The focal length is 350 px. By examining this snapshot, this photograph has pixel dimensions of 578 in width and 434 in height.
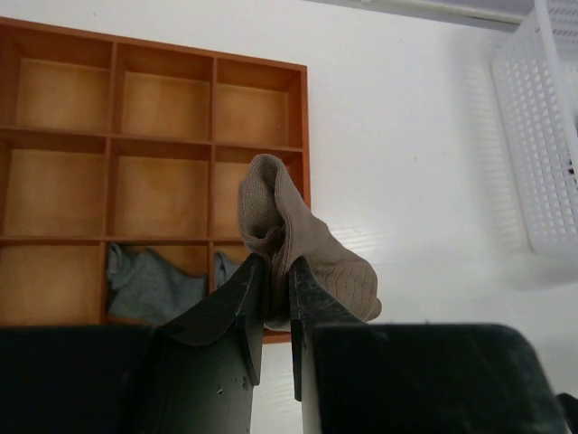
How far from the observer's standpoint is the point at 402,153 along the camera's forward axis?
425 millimetres

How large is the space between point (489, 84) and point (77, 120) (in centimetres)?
50.6

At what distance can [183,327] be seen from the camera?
0.241ft

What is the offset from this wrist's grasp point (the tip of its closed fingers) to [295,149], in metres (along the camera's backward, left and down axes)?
(-0.183, -0.010, -0.084)

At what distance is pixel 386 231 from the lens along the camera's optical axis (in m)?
0.403

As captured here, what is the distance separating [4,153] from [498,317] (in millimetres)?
542

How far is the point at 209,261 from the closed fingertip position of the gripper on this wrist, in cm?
16.1

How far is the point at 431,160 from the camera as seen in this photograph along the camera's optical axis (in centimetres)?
43.6

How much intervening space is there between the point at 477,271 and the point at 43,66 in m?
0.507

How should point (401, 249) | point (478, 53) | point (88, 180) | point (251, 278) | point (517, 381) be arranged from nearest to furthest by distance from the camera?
point (517, 381) → point (251, 278) → point (88, 180) → point (401, 249) → point (478, 53)

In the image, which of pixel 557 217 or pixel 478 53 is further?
pixel 478 53

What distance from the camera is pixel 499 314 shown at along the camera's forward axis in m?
0.434

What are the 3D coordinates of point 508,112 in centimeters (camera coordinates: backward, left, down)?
(-46.4, -28.8, -14.5)

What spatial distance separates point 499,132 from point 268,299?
0.478 metres

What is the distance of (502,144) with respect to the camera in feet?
1.561

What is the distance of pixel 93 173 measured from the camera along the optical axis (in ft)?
1.037

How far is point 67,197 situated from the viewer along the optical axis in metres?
0.307

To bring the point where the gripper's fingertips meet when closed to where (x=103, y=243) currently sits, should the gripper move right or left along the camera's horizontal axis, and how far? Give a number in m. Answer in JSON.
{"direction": "left", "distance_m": 0.141}

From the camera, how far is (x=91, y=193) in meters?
0.313

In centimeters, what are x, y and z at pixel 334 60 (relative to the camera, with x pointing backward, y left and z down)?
(-41.5, -5.1, -19.1)

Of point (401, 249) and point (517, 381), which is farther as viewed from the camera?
point (401, 249)

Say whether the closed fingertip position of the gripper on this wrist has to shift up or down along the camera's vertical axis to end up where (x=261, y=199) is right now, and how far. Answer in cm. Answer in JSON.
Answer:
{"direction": "up", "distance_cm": 2.5}

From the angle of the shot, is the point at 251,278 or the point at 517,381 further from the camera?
the point at 251,278

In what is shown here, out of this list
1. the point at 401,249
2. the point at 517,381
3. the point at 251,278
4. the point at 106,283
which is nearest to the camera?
the point at 517,381

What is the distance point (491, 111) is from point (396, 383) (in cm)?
54.5

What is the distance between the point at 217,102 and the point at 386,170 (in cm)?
20.5

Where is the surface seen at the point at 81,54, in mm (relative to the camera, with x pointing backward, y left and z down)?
(-310, 186, -148)
